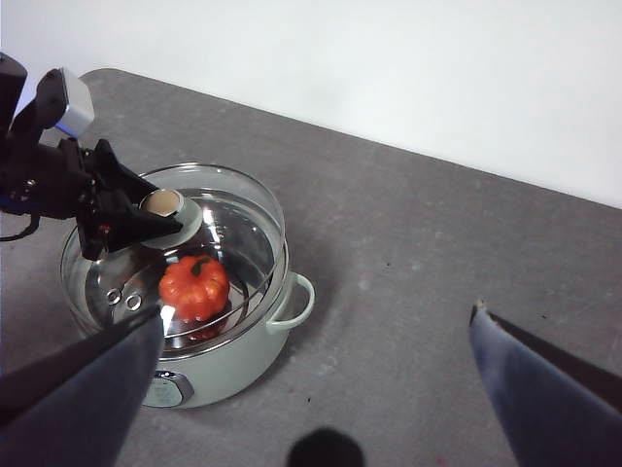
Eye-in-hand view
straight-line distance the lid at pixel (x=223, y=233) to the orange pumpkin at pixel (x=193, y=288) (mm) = 99
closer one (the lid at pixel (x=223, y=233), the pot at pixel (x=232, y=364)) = pot
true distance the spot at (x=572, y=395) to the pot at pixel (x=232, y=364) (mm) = 405
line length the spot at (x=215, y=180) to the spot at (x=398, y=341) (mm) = 319
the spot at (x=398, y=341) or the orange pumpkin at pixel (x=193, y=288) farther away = spot at (x=398, y=341)
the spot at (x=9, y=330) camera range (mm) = 569
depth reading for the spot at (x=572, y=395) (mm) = 87
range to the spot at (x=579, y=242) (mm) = 716
